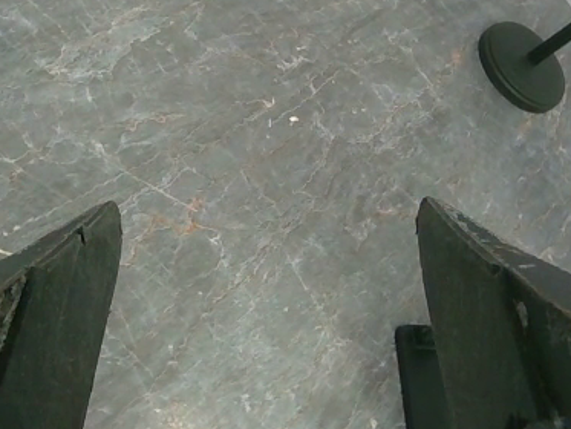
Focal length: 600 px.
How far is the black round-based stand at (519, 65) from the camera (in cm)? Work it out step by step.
Real span ≈ 10.7 cm
Edges: (492, 27), (550, 108)
Span in pixels = √((550 − 492)² + (108 − 27)²) = 100 px
Depth = focal length × real span ÷ span in pixels = 600 × 10.7 ÷ 100 = 64.2 cm
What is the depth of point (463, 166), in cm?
56.0
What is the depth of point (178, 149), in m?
0.437
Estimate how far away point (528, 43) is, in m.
0.675
